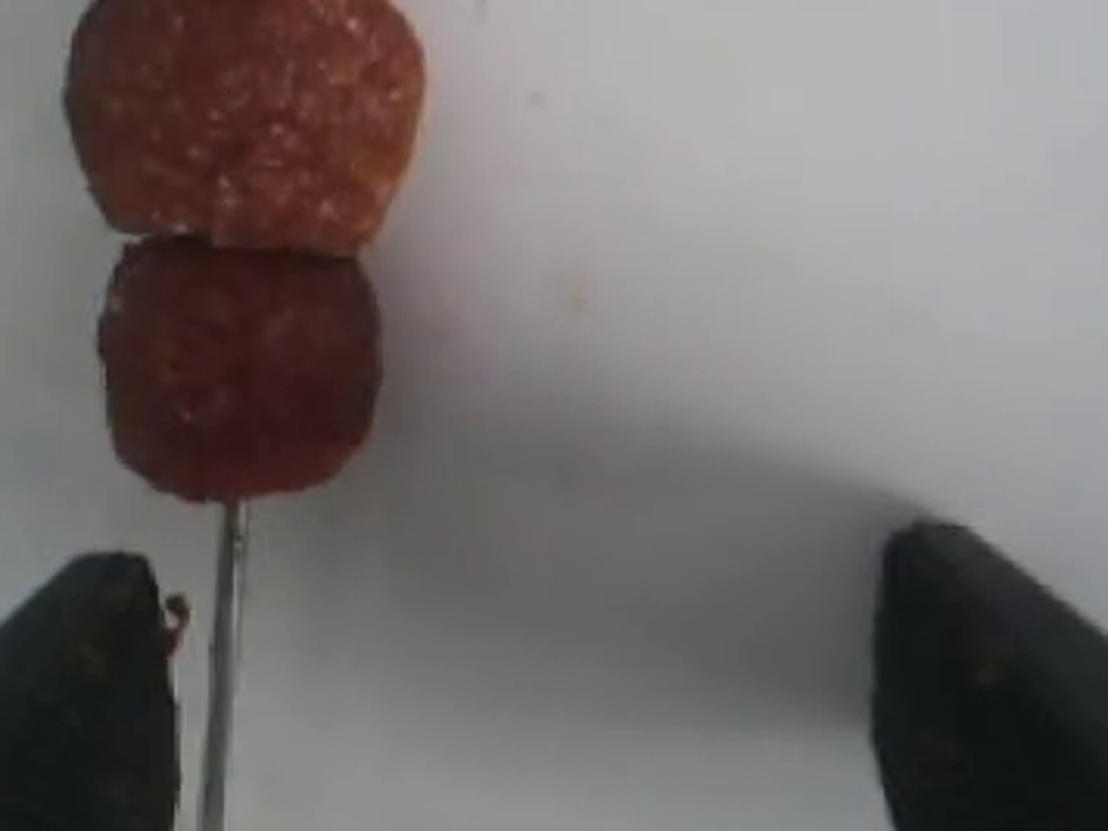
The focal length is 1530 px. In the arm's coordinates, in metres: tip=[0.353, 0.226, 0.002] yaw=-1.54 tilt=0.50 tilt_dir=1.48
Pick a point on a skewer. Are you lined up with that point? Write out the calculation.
Skewer: pixel (225, 630)
Going straight down, the gripper lands at: (613, 555)
Gap right in the picture ≈ -0.041 m
Gap up in the picture ≈ -0.019 m
Picture right, in the arm's axes = (cos(yaw), sin(yaw)) = (cos(-1.54), sin(-1.54)) = (0.031, -1.000)
Picture up, in the arm's axes = (-sin(yaw), cos(yaw)) = (1.000, 0.031)
Move = gap right · picture right + gap up · picture up = -0.041 · (0.031, -1.000) + (-0.019) · (1.000, 0.031) = (-0.020, 0.040) m
Goal = tip + move = (0.353, 0.226) + (-0.020, 0.040) = (0.333, 0.266) m
Length of the move = √((-0.020)² + 0.040²) = 0.045 m
Lined up (within 0.02 m)? 0.045 ≥ 0.02, so no
